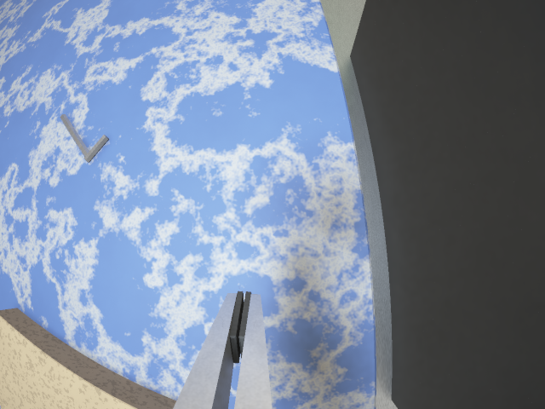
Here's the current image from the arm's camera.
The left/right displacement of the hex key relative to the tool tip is 171 millimetres left.
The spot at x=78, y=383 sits 188 millimetres from the gripper's fingertips.
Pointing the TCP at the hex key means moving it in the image up.
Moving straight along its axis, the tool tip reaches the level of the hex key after 145 millimetres.
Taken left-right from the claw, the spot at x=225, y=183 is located 29 millimetres left.
